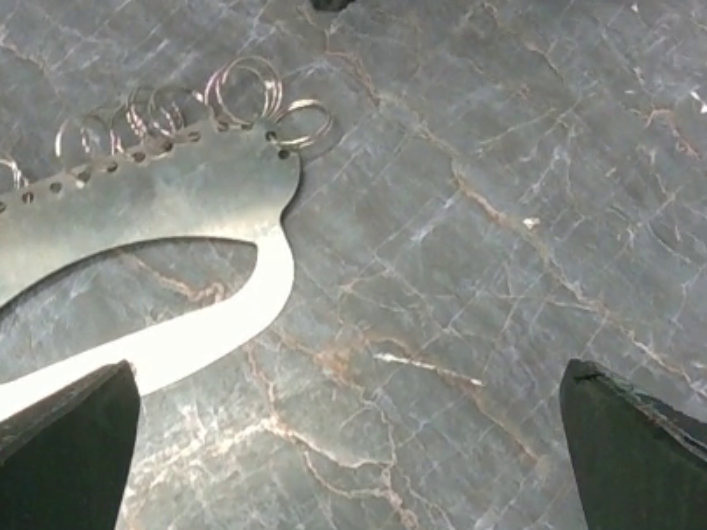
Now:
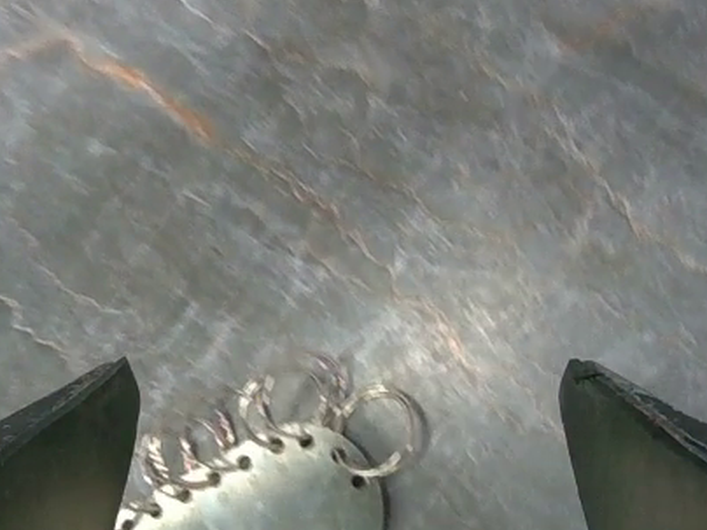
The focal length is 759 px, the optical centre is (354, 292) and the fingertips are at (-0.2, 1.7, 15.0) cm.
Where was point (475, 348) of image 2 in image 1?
[380, 86]
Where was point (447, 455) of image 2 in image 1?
[351, 148]
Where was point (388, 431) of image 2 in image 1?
[306, 127]
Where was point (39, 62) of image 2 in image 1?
out of view
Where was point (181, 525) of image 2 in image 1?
[131, 178]
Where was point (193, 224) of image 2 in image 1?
out of view
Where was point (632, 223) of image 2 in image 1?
[497, 21]
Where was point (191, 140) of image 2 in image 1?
out of view
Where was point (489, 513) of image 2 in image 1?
[377, 185]
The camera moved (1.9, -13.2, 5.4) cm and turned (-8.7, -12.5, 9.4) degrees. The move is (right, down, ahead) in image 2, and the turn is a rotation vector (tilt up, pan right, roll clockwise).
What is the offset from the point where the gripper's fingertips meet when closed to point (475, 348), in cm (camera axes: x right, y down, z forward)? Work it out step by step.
Match in image 1: (380, 86)
Lens distortion: small
Without the rotation = (380, 86) rotated by (8.7, 12.5, -9.4) degrees = (508, -68)
Disparity in y = -68 − 348 = -416 px
Pixels from centre = -68 − 292 = -360 px
Depth = (focal length × move down − pixels from centre × move ahead) / disparity = (759 × (-13.2) − (-360) × 5.4) / (-416) = (-10018.8 − (-1944)) / (-416) = -8074.8 / (-416) = 19.4 cm
Right of the camera = (x − centre x) × depth / focal length = (475 − 354) × 19.4 / 759 = 3.1 cm
Down from the camera = (y − centre y) × depth / focal length = (348 − 292) × 19.4 / 759 = 1.4 cm
From the fingertips = (right, down, depth) − fingertips = (3.1, 1.4, 19.4) − (-0.2, 1.7, 15.0) = (3.3, -0.3, 4.4) cm
Is that point where the fingertips would close? no
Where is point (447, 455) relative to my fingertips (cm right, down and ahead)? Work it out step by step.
Match in image 1: (351, 148)
Lens distortion: small
Without the rotation = (351, 148) rotated by (8.7, 12.5, -9.4) degrees = (487, 8)
Disparity in y = 8 − 455 = -447 px
Pixels from centre = 8 − 292 = -284 px
Depth = (focal length × move down − pixels from centre × move ahead) / disparity = (759 × (-13.2) − (-284) × 5.4) / (-447) = (-10018.8 − (-1533.6)) / (-447) = -8485.2 / (-447) = 19.0 cm
Right of the camera = (x − centre x) × depth / focal length = (447 − 354) × 19.0 / 759 = 2.3 cm
Down from the camera = (y − centre y) × depth / focal length = (455 − 292) × 19.0 / 759 = 4.1 cm
From the fingertips = (right, down, depth) − fingertips = (2.3, 4.1, 19.0) − (-0.2, 1.7, 15.0) = (2.5, 2.4, 4.0) cm
Is that point where the fingertips would close? no
